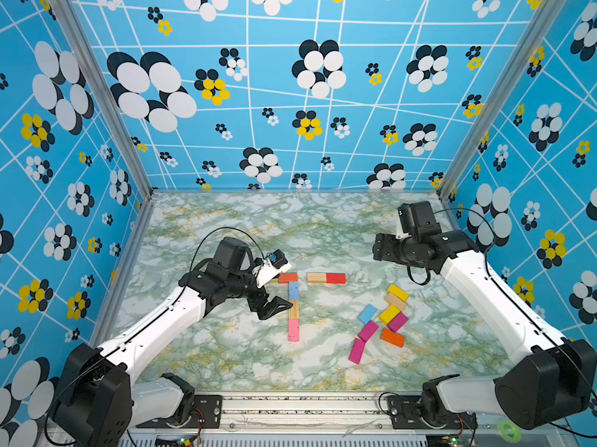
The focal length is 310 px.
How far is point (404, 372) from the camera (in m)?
0.811
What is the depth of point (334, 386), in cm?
79.2
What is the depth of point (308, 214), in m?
1.158
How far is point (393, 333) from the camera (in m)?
0.877
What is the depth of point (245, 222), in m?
1.134
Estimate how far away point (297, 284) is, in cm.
96.7
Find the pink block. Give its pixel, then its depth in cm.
(293, 325), 88.5 cm
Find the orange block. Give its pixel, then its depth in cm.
(386, 334), 87.9 cm
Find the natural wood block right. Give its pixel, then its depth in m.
(397, 302), 0.920 m
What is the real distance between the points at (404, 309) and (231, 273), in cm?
55.4
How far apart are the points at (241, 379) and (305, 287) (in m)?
0.319
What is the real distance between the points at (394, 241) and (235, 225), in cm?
57.3
